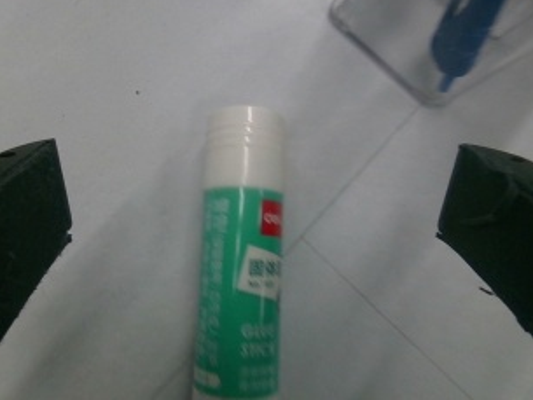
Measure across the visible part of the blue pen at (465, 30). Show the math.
Actual size ≈ 1.4 cm
Edges: (442, 19), (484, 40)
Apparent size = sqrt((484 - 442)^2 + (40 - 19)^2) = 47 px
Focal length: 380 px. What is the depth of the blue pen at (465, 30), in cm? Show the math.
Depth = focal length * actual size / apparent size = 380 * 1.4 / 47 = 11.3 cm
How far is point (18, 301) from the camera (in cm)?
7.1
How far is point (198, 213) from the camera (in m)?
0.13
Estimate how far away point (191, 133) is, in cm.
13.6
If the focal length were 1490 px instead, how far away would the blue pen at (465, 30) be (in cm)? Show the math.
Depth = focal length * actual size / apparent size = 1490 * 1.4 / 47 = 44.4 cm
